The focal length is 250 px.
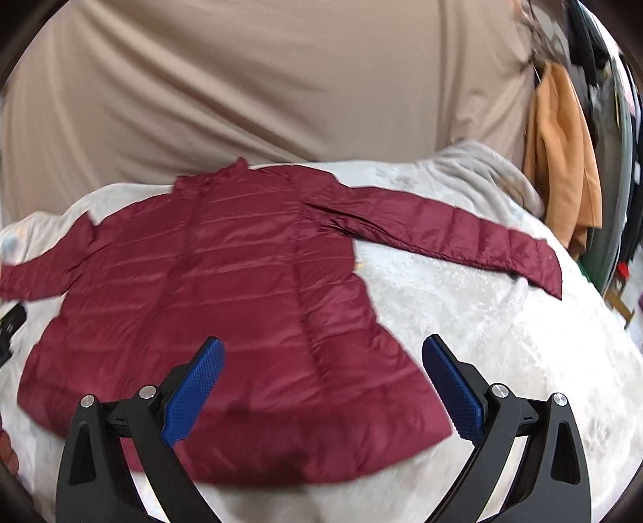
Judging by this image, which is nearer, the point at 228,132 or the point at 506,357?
the point at 506,357

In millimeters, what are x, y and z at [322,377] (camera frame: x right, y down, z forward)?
(2, 81, 172)

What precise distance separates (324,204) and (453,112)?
0.440 m

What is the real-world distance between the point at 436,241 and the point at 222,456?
0.349 meters

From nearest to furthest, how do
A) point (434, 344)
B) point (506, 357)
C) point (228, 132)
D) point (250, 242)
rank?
point (434, 344), point (506, 357), point (250, 242), point (228, 132)

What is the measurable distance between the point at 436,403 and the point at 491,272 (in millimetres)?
239

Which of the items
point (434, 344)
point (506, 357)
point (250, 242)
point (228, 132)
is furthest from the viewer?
point (228, 132)

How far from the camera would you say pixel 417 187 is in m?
0.484

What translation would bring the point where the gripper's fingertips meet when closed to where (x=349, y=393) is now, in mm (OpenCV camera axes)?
(20, 52, 30)

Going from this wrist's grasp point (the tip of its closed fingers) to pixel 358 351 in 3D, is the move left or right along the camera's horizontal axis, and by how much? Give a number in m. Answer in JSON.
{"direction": "right", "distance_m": 0.030}

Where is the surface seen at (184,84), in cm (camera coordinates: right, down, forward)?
(-25.5, -34.7, 31.7)

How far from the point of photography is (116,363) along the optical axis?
15.3 centimetres

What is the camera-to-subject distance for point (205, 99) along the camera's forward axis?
35.0 centimetres

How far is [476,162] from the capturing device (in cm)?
45.6

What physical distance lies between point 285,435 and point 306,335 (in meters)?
0.089

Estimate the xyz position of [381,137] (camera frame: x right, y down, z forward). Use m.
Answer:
(0.146, -0.309, 0.512)

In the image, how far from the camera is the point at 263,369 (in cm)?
17.4

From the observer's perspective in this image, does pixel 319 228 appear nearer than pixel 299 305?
No

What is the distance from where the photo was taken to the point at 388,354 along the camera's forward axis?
0.613ft

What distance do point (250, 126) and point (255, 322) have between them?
38.9 cm

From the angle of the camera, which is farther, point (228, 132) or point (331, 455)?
point (228, 132)

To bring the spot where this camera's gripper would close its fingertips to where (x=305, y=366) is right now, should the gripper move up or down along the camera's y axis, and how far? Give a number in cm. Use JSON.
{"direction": "down", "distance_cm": 3.9}

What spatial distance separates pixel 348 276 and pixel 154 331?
206mm

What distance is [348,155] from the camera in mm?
530

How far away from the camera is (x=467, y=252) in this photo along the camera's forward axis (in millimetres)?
313

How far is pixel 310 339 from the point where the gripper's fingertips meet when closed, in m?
0.075

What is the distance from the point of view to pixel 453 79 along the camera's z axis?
1.326ft
